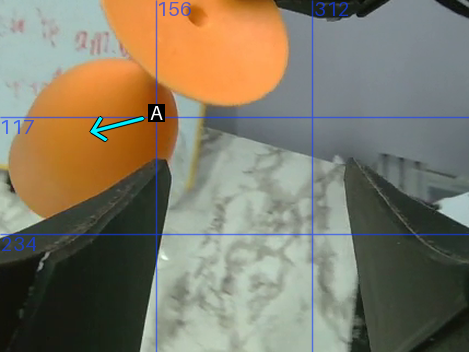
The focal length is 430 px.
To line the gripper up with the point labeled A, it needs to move 0.078 m to the left.
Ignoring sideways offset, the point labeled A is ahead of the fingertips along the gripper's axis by 0.039 m.
